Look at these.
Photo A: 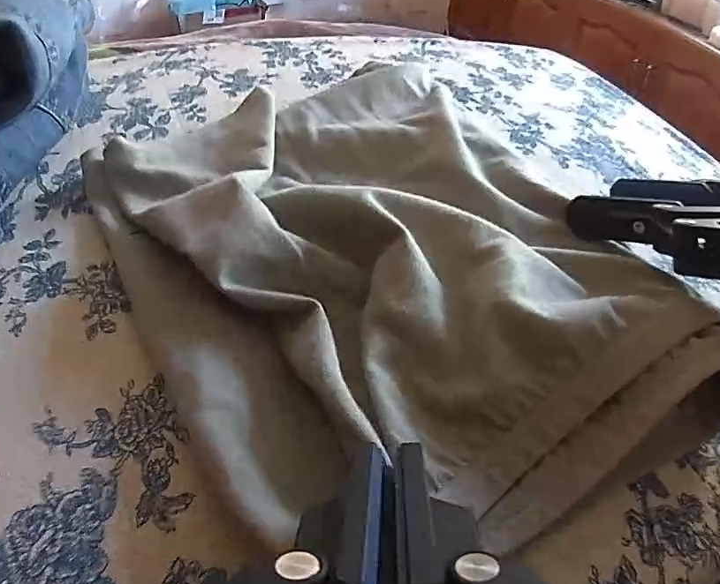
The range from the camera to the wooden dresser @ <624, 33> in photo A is 1397 mm.
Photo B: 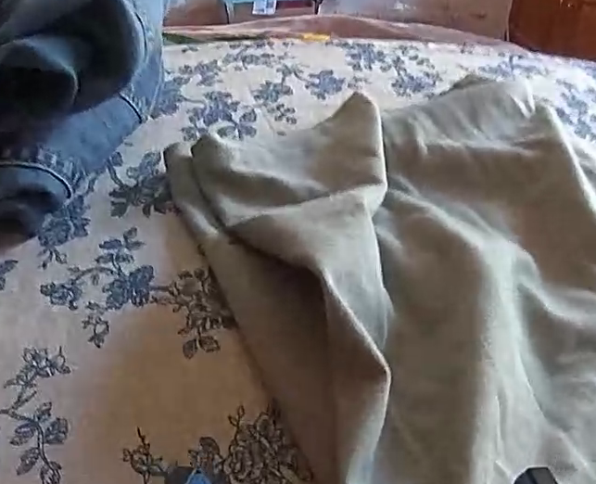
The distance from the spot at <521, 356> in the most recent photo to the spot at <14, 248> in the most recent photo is 198 mm.
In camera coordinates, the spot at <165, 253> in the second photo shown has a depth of 218 mm.
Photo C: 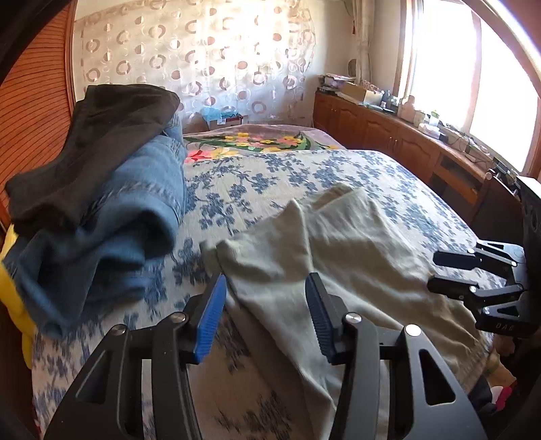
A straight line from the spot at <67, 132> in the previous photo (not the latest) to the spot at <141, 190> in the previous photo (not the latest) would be 45 mm long.
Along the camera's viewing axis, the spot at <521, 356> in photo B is 161 mm out.
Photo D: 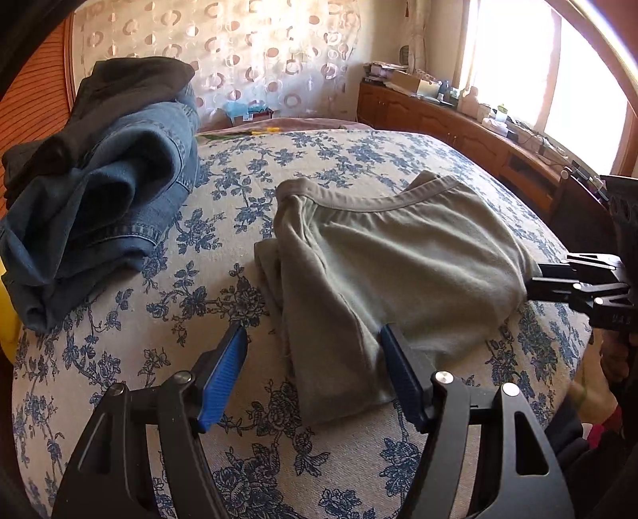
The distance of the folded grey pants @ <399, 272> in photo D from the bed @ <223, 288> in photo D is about 106 mm.
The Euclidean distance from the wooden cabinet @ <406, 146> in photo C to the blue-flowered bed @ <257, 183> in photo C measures 1411 mm.
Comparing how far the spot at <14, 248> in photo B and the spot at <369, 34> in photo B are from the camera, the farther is the spot at <369, 34> in photo B.
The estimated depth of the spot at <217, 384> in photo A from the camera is 153 mm.
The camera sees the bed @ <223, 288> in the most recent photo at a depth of 150 mm.
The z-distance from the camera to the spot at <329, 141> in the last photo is 335 mm.
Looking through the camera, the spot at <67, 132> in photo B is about 228 mm away.
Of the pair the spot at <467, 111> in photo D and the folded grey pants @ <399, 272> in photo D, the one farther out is the spot at <467, 111> in photo D.
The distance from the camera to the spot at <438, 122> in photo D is 1253 mm.
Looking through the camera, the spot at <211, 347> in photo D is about 123 mm away.
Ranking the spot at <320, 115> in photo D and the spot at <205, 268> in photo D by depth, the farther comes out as the spot at <320, 115> in photo D.
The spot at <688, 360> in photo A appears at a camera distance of 143 mm.
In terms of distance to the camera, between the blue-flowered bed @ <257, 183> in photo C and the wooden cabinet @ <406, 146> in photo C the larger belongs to the wooden cabinet.
